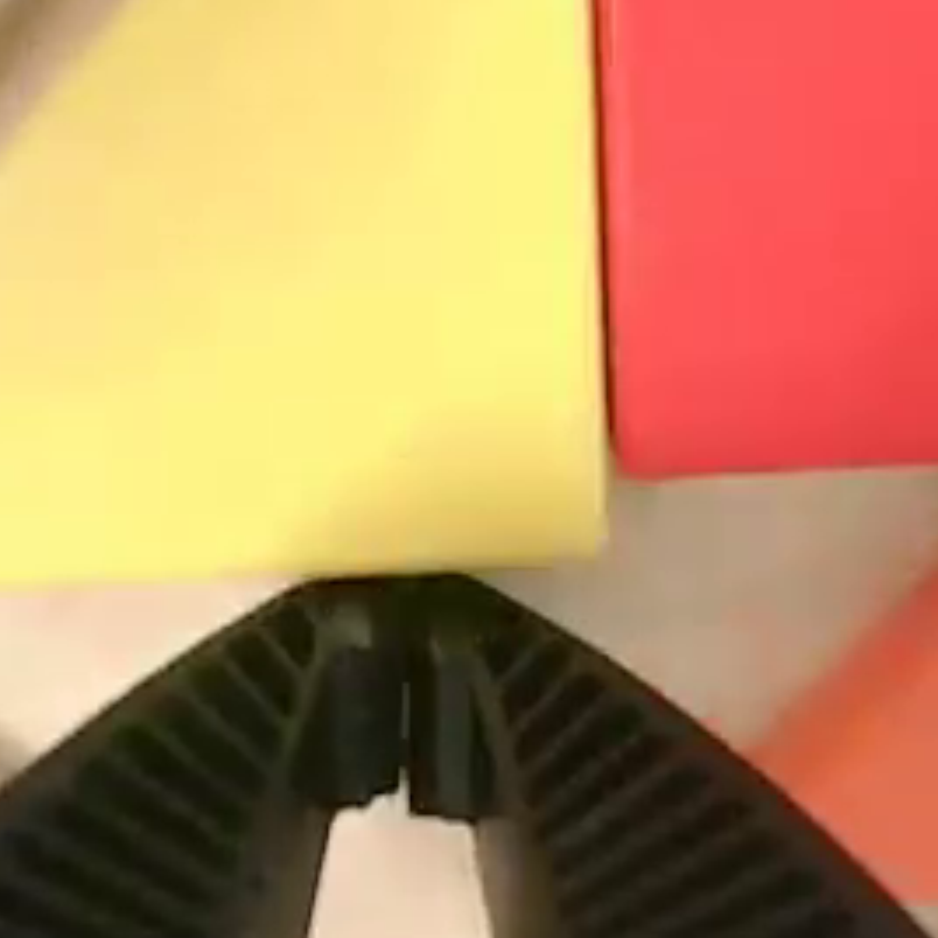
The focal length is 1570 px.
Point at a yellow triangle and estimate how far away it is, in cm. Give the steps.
Location: (253, 313)
Endpoints: (99, 42), (603, 450)
Size in pixels = sqrt((603 - 99)^2 + (450 - 42)^2) = 648 px
True size: about 4.3 cm
Distance from the camera = focal length * true size / size in pixels = 1570 * 4.3 / 648 = 10.4 cm
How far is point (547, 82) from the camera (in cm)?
10.2
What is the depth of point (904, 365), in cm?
10.7
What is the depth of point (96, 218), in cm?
10.4
